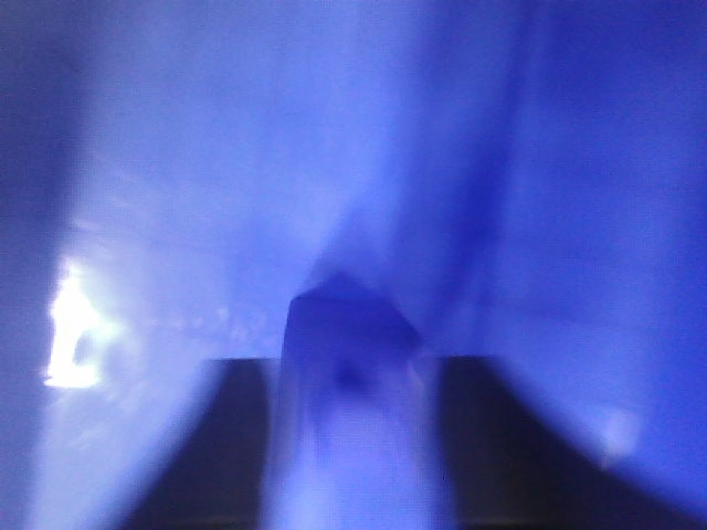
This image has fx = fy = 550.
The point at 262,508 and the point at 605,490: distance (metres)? 0.045 m
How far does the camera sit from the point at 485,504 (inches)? The camera is 2.9 in from the point at 485,504.
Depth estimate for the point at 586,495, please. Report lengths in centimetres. Close to 6.5 cm.
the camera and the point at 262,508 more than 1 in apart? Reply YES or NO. YES
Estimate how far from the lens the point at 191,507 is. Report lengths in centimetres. 6.9 cm, roughly.
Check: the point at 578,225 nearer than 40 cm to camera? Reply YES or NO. YES
